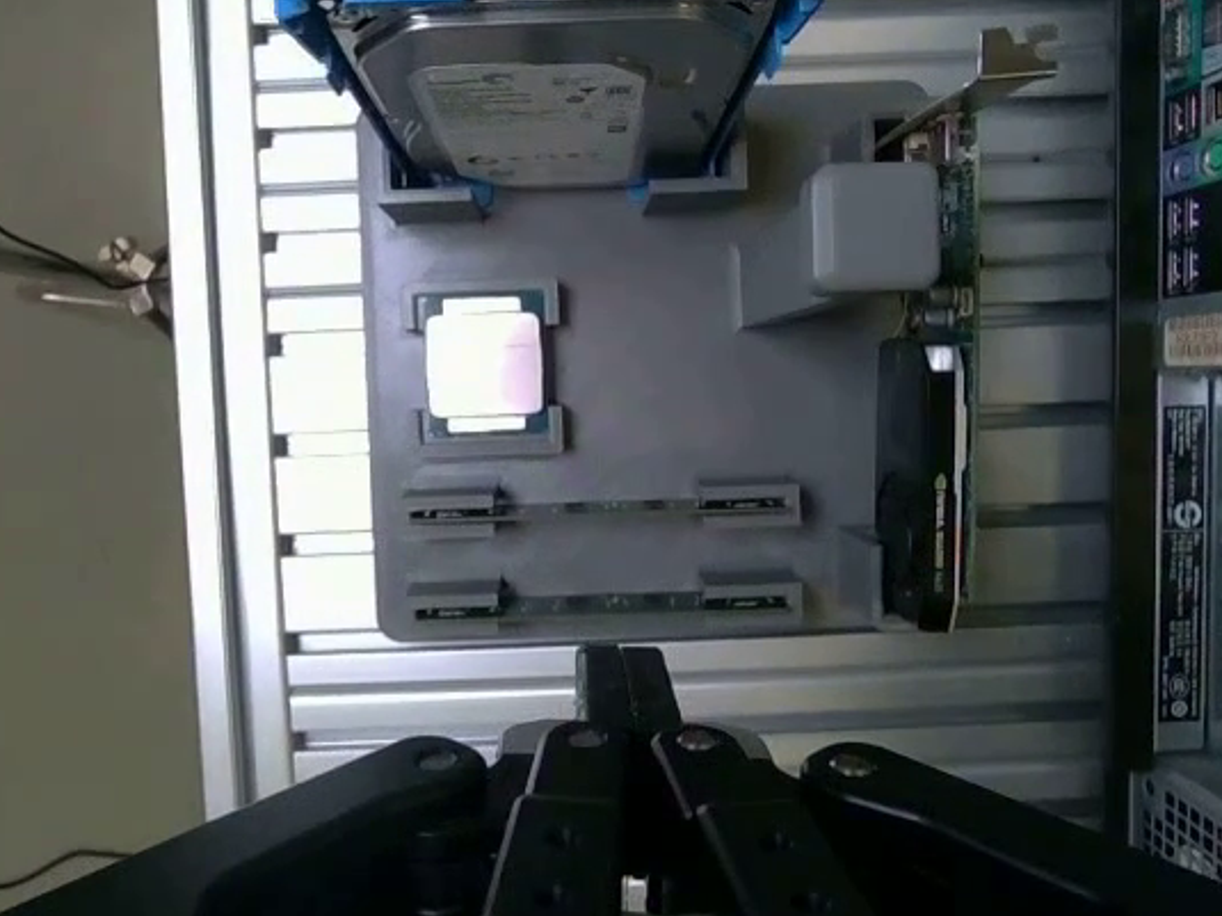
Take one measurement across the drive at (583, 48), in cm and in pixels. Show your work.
True span ~ 11.1 cm
Endpoints: (313, 53), (783, 45)
Span in the image = sqrt((783 - 313)**2 + (53 - 45)**2) = 470 px
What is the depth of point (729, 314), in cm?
34.2
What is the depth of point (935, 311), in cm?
27.7
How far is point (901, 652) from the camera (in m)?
0.358
